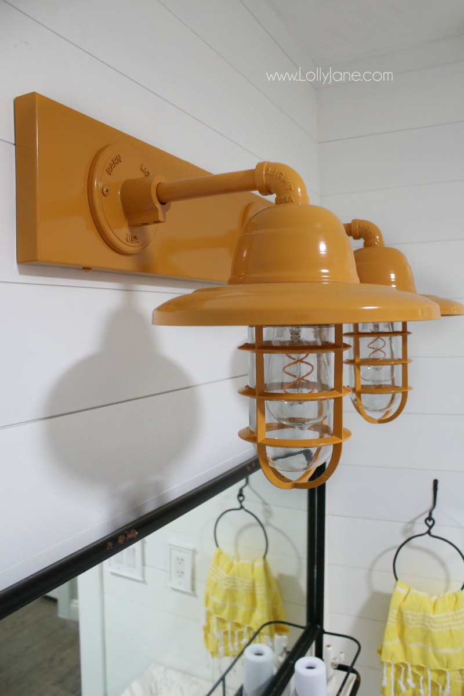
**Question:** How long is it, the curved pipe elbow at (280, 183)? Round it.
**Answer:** Roughly 6 cm at its longest.

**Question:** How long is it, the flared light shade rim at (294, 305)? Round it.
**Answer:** Roughly 23 cm at its longest.

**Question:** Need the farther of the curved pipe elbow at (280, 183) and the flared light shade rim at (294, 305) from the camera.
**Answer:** The curved pipe elbow is farther.

